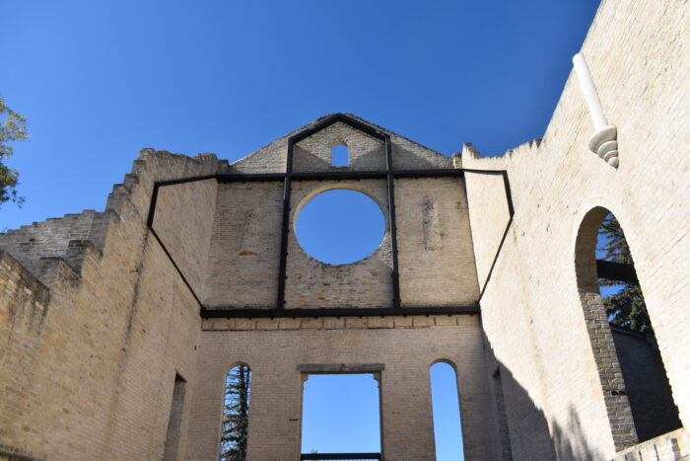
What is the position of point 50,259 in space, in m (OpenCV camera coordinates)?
(-4.17, 0.41, 7.88)

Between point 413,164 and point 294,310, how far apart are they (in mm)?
5628

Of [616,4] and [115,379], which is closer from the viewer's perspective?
[616,4]

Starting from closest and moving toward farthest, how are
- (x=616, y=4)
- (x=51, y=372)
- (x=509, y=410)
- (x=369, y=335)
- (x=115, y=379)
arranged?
(x=616, y=4), (x=51, y=372), (x=115, y=379), (x=509, y=410), (x=369, y=335)

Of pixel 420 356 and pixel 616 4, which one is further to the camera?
pixel 420 356

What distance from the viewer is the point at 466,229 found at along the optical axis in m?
15.0

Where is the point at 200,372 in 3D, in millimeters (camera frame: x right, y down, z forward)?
(-3436, 3377, 13211)

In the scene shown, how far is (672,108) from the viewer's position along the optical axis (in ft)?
17.4

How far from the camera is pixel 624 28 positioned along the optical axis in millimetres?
6184

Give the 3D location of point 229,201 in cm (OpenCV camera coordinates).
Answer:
(-329, -81, 1576)

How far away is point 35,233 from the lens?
9719 millimetres

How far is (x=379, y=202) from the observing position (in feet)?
51.2

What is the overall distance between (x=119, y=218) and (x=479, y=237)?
838cm

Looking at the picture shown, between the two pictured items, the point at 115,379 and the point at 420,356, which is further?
the point at 420,356

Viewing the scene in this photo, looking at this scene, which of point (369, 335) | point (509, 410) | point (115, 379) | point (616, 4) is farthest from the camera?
point (369, 335)

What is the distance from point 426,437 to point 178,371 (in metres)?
5.65

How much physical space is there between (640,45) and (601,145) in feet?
3.78

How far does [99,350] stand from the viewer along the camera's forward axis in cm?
889

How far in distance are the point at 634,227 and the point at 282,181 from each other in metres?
11.1

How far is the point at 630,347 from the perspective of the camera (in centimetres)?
1241

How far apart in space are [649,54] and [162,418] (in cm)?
1061

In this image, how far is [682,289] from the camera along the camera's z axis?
5273 millimetres

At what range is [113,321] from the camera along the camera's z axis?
372 inches
